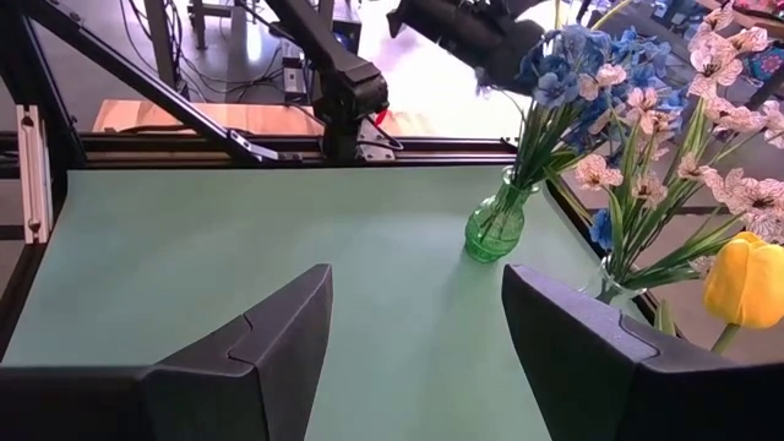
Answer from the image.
Looking down the gripper's axis, how far ahead of the tips is the yellow tulip bud at x=745, y=281? Give it in meters. Number only.
Answer:
0.064
Am I to the right of the yellow tulip bud at x=745, y=281, meaning I should slide left?
Answer:
no
